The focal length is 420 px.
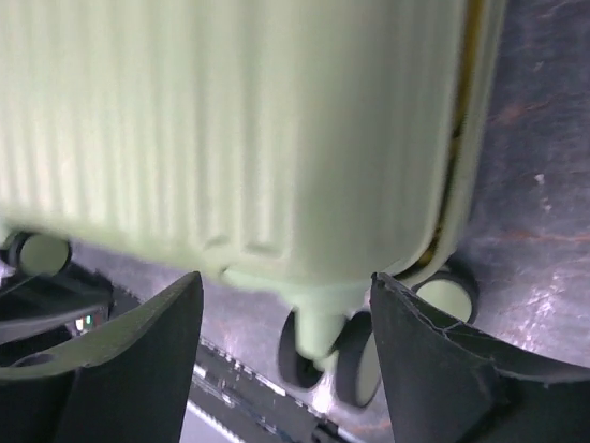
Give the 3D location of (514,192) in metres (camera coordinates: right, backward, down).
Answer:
(0.180, -0.344, -0.024)

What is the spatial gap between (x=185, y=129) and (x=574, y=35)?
0.290 metres

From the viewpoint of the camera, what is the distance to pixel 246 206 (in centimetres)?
19.7

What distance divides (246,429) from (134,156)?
46.3 cm

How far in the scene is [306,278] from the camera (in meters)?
0.189

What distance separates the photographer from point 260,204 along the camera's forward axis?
0.633 ft

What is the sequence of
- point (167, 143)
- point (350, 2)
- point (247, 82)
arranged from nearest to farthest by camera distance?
point (350, 2) → point (247, 82) → point (167, 143)

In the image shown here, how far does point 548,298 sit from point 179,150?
1.023ft

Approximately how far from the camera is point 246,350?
0.545m

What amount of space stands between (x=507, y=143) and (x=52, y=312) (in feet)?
1.206

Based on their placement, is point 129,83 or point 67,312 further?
point 67,312

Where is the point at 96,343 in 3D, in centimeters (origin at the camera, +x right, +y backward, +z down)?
(-4.1, -8.4, 2.5)

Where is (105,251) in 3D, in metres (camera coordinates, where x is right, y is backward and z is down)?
(-0.318, -0.696, 0.051)

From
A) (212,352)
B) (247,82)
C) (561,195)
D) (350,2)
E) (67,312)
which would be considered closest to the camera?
(350,2)

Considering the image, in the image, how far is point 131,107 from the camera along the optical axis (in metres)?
0.227

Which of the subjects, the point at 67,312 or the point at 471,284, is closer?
the point at 67,312

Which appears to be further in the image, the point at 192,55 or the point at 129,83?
the point at 129,83

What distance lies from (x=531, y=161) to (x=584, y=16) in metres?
0.105

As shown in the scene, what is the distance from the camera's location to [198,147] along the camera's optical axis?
207 mm

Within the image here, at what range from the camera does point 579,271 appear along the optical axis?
12.84 inches

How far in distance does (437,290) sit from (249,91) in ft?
0.768

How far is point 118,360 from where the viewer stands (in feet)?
0.249

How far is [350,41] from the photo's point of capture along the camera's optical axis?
0.163 m
